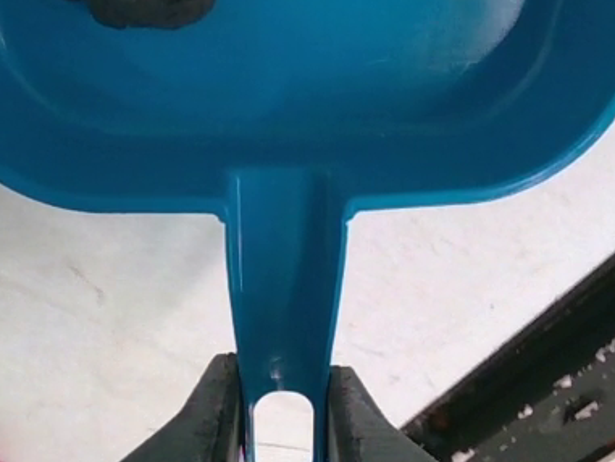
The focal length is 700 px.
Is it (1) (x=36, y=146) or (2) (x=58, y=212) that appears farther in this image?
(2) (x=58, y=212)

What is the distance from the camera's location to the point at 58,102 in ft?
0.416

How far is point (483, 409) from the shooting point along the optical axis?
0.237 m

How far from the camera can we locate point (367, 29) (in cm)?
12.9

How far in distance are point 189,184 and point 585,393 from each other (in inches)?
6.57

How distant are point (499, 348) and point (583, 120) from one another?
0.116m

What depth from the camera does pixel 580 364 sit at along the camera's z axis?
8.59 inches

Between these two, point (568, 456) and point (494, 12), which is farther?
point (568, 456)

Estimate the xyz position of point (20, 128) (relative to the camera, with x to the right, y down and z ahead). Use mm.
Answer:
(-49, -17, 119)

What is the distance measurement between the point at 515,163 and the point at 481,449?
0.154 metres

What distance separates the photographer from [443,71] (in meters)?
0.132

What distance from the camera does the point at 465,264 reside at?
193 mm

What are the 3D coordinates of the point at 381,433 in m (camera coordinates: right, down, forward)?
(0.011, 0.030, 0.099)

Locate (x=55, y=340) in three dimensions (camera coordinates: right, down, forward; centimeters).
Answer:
(-7.5, 3.3, 20.3)

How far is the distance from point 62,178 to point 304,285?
0.045m

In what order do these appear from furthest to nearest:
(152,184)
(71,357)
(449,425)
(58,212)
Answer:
(449,425) → (71,357) → (58,212) → (152,184)

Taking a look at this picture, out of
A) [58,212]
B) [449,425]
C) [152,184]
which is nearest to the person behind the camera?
[152,184]

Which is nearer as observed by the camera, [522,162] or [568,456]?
[522,162]

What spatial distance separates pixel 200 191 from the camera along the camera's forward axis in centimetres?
11.7

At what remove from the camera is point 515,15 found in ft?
0.424

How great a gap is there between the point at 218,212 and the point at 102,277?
0.084 meters

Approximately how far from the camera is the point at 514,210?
18.4 cm

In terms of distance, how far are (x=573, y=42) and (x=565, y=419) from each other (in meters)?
0.154
